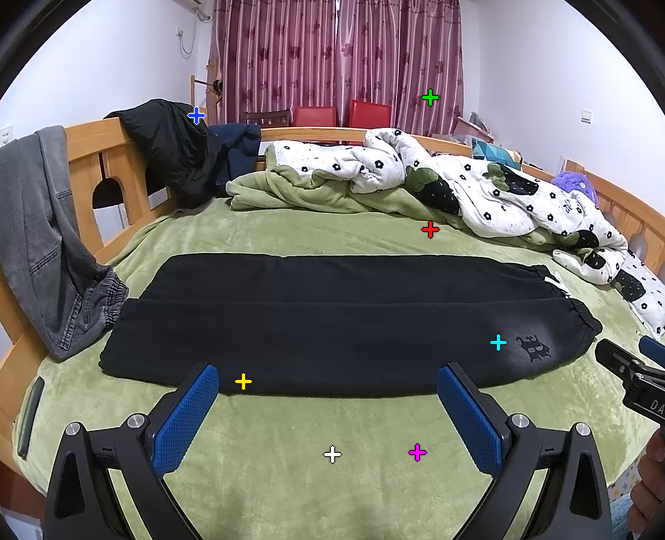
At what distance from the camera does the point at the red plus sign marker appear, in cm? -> 74.2 cm
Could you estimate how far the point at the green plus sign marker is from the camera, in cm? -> 198.6 cm
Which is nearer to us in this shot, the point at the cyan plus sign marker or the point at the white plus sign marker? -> the point at the white plus sign marker
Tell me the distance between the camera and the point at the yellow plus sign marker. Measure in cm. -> 28.3 cm
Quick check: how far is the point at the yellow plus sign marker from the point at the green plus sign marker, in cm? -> 267.7 cm
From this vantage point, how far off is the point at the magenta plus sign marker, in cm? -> 21.8 cm
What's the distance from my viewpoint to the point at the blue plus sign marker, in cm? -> 71.3 cm
